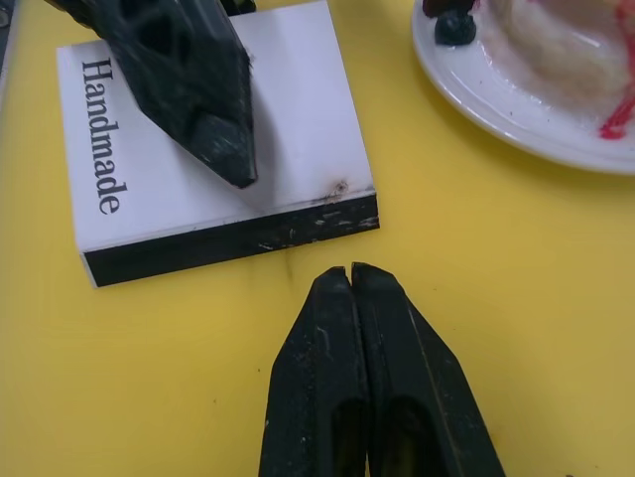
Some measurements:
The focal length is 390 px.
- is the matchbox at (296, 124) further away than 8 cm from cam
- Yes
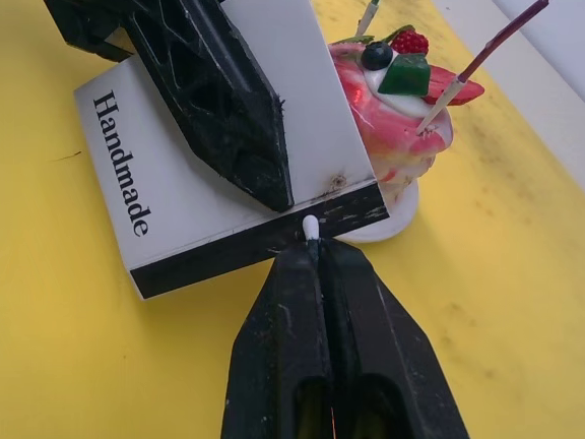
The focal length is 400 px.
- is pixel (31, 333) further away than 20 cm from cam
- No
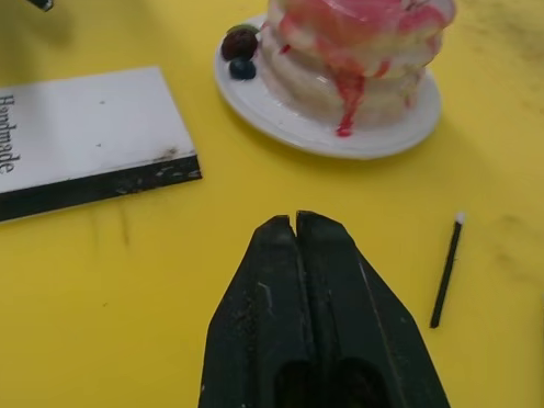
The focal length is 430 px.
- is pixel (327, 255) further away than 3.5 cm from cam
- Yes
